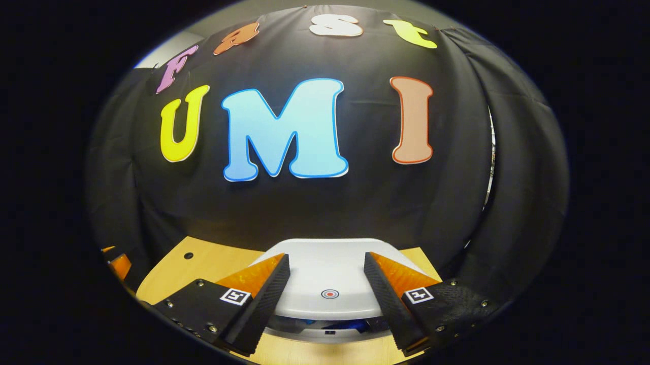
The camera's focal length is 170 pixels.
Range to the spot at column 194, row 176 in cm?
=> 44.2
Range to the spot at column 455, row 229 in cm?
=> 47.3
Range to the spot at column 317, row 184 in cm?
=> 43.9
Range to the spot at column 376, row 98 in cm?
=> 36.1
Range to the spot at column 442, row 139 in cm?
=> 41.2
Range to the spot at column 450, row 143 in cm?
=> 41.4
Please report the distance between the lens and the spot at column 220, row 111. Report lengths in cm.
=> 36.7
